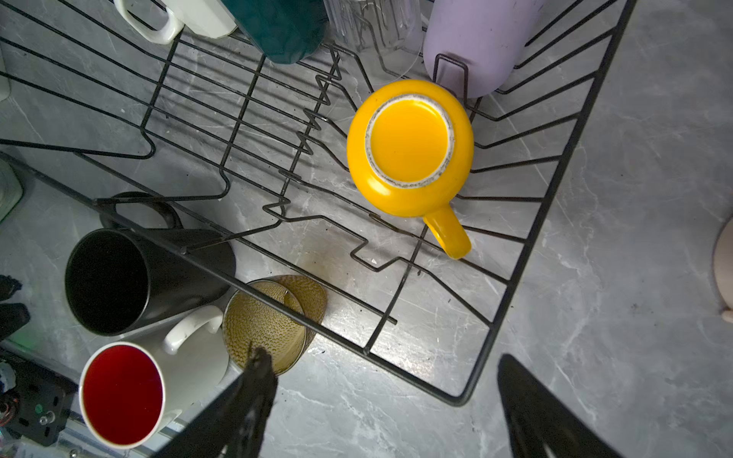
<question>wrist camera: gripper needs up or down to point at the yellow mug @ (410, 134)?</question>
<answer>up</answer>
<question>If the hand keeps moving straight where it points, how far until the fingertips are level with the white mug @ (146, 377)?</question>
<answer>about 4.1 inches</answer>
<question>According to the camera on the gripper, do we move up or down to point at the white mug @ (146, 377)?</question>
<answer>down</answer>
<question>Which way to the white mug @ (146, 377) from the tool tip, left or right?</question>
<answer>left</answer>
<question>By how much, and which way, is the yellow mug @ (410, 134) off to the side of the gripper?</question>
<answer>0.7 inches right</answer>
<question>In the approach direction, what's the distance between the fingertips and the black mug @ (131, 285)?</question>
<answer>about 5.3 inches</answer>
<question>How far is the yellow mug @ (410, 134) beyond where the jaws currently end, along the gripper axis?</question>
<answer>about 3.6 inches</answer>
<question>Does the black mug @ (131, 285) lie left or right of the jaws?</question>
<answer>left</answer>
